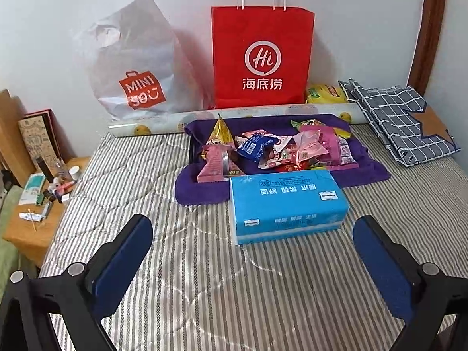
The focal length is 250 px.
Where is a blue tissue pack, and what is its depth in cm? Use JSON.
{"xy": [273, 205], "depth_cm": 30.2}
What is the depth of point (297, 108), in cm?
56.7
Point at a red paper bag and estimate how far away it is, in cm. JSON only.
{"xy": [262, 46], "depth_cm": 51.4}
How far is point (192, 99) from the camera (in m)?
0.56
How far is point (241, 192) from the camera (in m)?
0.32
